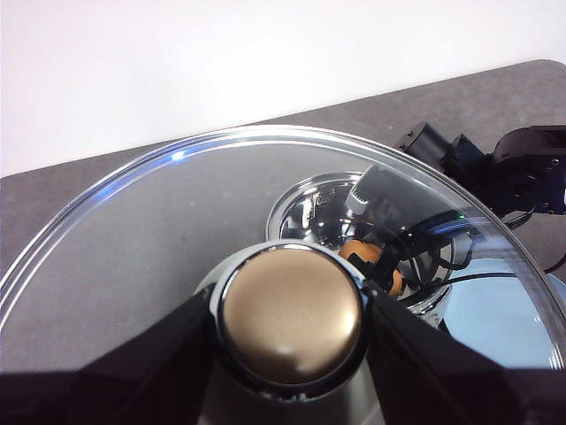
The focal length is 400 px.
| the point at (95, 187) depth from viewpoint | 209mm |
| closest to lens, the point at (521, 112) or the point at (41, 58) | The point at (41, 58) |
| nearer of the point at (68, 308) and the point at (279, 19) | The point at (68, 308) |
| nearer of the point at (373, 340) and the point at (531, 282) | The point at (373, 340) |
